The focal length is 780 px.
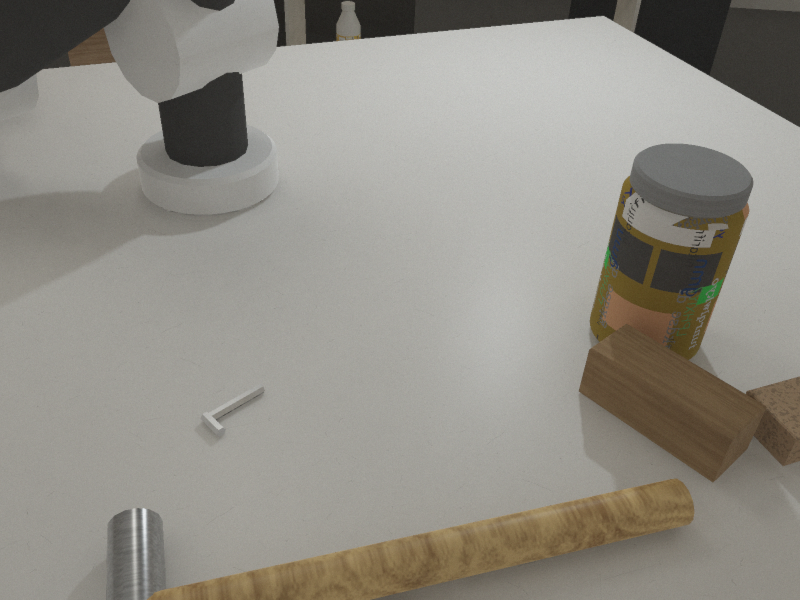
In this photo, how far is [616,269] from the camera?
0.498 m

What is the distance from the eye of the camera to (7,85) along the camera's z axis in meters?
0.593

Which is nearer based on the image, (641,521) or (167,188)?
(641,521)

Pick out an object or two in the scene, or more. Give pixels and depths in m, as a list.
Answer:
- jar [672, 244]: 0.461 m
- block [671, 401]: 0.446 m

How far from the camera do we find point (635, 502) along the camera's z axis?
0.403 meters

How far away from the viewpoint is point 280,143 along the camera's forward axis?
76.2cm

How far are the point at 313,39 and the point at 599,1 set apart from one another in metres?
1.055

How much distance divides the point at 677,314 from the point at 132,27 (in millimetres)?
437

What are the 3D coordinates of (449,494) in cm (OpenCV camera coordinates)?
(2.8, 10.9, 43.4)

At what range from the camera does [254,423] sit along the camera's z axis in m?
0.470

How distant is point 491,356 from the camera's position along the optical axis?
527 millimetres

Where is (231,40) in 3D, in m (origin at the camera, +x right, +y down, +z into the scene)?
(-0.127, -0.196, 0.588)

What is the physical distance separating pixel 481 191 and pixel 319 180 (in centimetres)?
14.7

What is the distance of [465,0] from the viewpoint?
3194 millimetres

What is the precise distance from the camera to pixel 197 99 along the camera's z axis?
0.611 m

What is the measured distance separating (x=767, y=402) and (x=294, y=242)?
0.361 metres

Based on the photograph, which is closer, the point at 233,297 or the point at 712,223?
the point at 712,223
